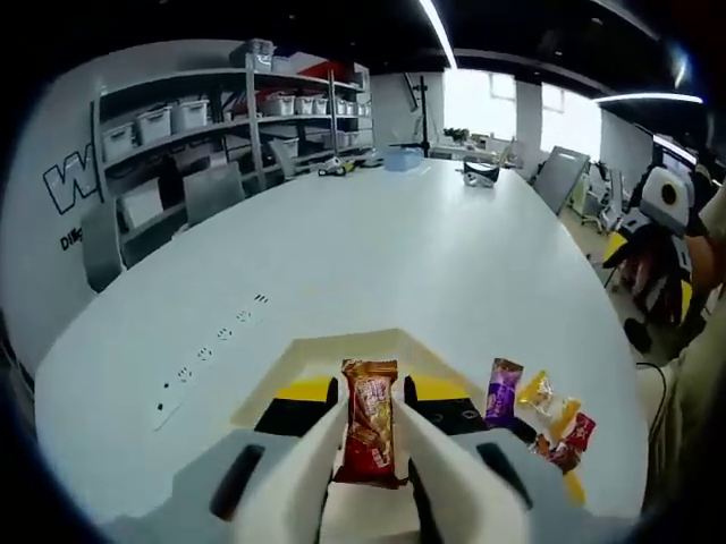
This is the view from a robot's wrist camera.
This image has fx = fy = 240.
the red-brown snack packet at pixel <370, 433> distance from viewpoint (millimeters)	87
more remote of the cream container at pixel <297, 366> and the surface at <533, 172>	surface at <533, 172>
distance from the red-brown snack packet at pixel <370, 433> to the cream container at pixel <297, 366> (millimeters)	157
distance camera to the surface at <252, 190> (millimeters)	2063
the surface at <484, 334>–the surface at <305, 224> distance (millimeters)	473
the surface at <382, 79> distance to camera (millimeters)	3753
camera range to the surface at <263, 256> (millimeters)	450
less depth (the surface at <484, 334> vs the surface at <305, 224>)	surface at <484, 334>
